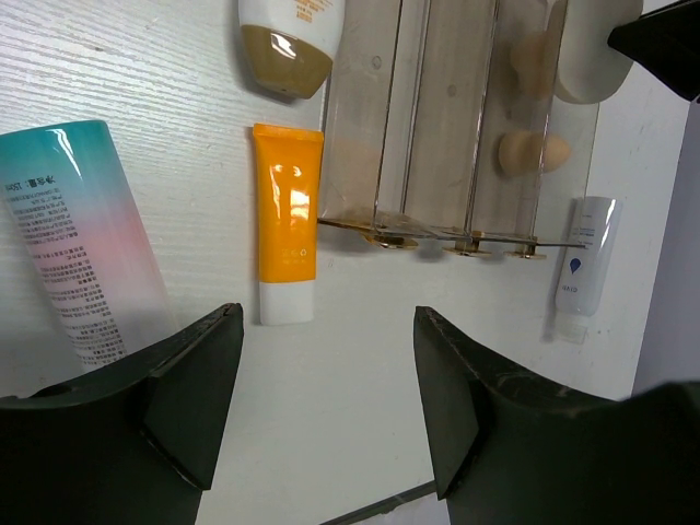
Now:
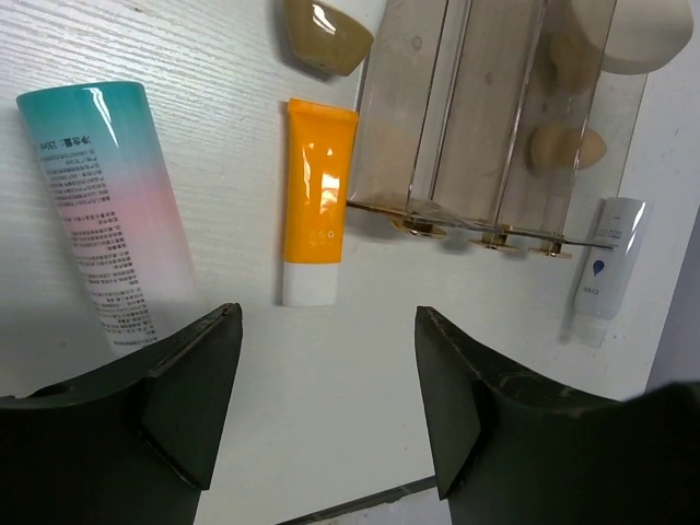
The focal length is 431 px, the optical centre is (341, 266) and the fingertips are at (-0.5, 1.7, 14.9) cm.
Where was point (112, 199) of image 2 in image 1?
[79, 235]
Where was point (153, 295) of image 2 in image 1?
[127, 325]
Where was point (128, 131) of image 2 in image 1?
[92, 168]
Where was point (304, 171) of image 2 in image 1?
[274, 192]
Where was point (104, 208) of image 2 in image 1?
[72, 244]
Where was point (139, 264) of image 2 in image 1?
[111, 295]
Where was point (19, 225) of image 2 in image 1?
out of view
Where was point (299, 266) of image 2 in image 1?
[274, 285]
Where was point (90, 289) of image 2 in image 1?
[63, 323]
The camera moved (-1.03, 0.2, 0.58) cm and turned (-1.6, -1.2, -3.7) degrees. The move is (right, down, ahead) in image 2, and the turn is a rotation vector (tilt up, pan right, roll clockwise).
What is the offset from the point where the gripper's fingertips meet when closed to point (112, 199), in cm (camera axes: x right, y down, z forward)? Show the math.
In image 1: (79, 235)
Lens distortion: small
Without the rotation = (79, 235) rotated by (1.6, 1.2, 3.7) degrees = (93, 207)
Disparity in x = 93 - 112 = -19 px
Pixels from centre = 93 - 341 = -248 px
Depth = (focal length * move right - pixels from centre * move ahead) / disparity = (431 * (-1.03) - (-248) * 0.58) / (-19) = (-443.93 - (-143.84)) / (-19) = -300.09 / (-19) = 15.8 cm
Right of the camera = (x - centre x) * depth / focal length = (112 - 341) * 15.8 / 431 = -8.4 cm
Down from the camera = (y - centre y) * depth / focal length = (199 - 266) * 15.8 / 431 = -2.5 cm
From the fingertips = (right, down, depth) - fingertips = (-8.4, -2.5, 15.8) - (-0.5, 1.7, 14.9) = (-7.9, -4.2, 0.9) cm
Would the fingertips close on that exact spot? no
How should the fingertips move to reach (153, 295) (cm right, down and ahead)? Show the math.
In image 1: (127, 325)
Lens distortion: small, but the parallax is too slight for a reliable depth
Depth by eye ~ 17.6 cm
Right of the camera = (x - centre x) * depth / focal length = (153 - 341) * 17.6 / 431 = -7.7 cm
Down from the camera = (y - centre y) * depth / focal length = (295 - 266) * 17.6 / 431 = 1.2 cm
From the fingertips = (right, down, depth) - fingertips = (-7.7, 1.2, 17.6) - (-0.5, 1.7, 14.9) = (-7.2, -0.5, 2.7) cm
Would the fingertips close on that exact spot? no
